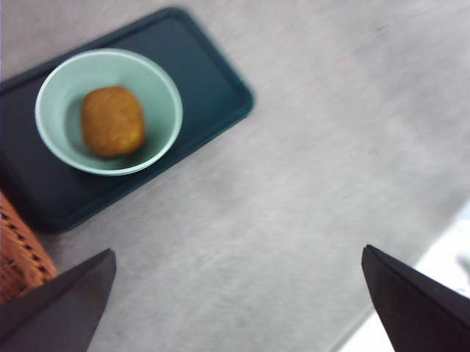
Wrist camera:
Q1. To get the tool pointing straight at the basket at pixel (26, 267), which way do I go and by how much?
[A] 17 centimetres to the left, then 8 centimetres up
[B] 17 centimetres to the left, then 8 centimetres down
[C] 17 centimetres to the right, then 8 centimetres up
[D] 17 centimetres to the right, then 8 centimetres down
A1. B

Q2. So is the bowl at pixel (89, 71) left of the fingers, or right of them?
[A] left
[B] right
A2. A

Q3. How much does the wrist need to advance for the fingertips to be even with the dark tray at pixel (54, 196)?
[A] 11 centimetres
[B] 6 centimetres
[C] 19 centimetres
A3. C

Q4. In the tool frame, what's the up-or-down component of the offset to the bowl from the tool axis?
[A] 5 centimetres down
[B] 5 centimetres up
A4. B

Q5. How far is the bowl beyond where the jaws currently end, along the gripper axis?
[A] 11 centimetres
[B] 6 centimetres
[C] 24 centimetres
[D] 49 centimetres
A5. C

